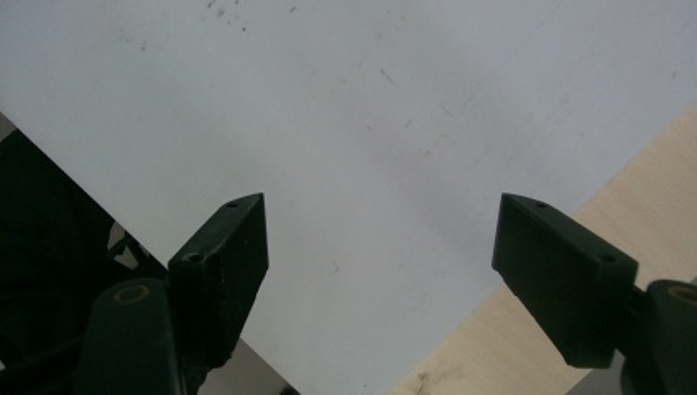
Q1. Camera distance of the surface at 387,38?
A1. 0.274 meters.

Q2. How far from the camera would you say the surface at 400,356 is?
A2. 0.295 meters.

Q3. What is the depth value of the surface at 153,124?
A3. 0.288 meters.

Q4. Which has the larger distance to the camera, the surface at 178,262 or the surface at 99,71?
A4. The surface at 99,71.

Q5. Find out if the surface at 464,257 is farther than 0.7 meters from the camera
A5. No.

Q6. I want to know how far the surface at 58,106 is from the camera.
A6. 0.290 meters.

